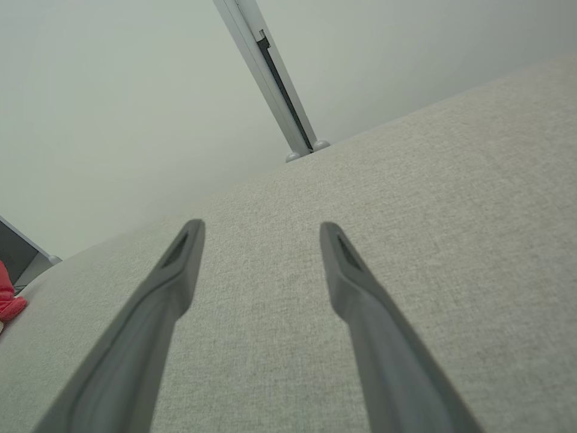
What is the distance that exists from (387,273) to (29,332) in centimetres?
46.7

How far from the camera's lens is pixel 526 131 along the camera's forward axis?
245mm

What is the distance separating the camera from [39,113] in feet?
2.14

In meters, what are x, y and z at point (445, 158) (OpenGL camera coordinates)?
(0.135, 0.050, -0.260)

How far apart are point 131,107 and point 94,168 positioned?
0.23 metres

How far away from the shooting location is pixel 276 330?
0.20m

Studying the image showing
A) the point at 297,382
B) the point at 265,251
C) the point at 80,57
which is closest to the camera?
the point at 297,382

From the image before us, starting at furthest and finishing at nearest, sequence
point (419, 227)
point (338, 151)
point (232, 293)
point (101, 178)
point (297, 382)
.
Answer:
point (101, 178)
point (338, 151)
point (232, 293)
point (419, 227)
point (297, 382)

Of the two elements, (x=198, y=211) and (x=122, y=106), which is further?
(x=122, y=106)

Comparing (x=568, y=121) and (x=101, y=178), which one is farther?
(x=101, y=178)

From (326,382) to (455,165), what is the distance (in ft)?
0.65

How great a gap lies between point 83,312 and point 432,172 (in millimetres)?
405

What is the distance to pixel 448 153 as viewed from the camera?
26.4cm

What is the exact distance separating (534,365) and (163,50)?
0.69m

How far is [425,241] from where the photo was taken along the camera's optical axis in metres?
0.20

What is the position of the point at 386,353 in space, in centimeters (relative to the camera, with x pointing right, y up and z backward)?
(2.1, -2.9, -6.4)

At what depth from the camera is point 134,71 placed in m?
0.59

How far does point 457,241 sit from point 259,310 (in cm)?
14.2

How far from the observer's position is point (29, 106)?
0.64m

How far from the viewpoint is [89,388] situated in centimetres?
5.0

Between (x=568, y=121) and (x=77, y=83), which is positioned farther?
(x=77, y=83)

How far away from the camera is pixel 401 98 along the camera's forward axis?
613 mm

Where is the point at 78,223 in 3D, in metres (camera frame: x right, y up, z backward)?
(-0.674, -0.022, -0.885)
